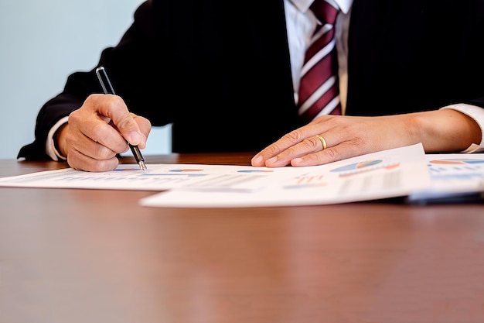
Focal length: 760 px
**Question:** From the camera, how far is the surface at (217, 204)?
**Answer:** about 65.4 cm

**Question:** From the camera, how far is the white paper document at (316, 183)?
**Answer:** about 71.8 cm

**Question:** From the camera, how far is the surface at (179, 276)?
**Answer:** about 54.3 cm

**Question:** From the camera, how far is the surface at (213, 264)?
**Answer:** about 55.2 cm

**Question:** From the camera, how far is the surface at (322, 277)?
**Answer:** about 53.9 cm

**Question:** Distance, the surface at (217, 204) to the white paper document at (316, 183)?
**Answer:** about 11.4 cm

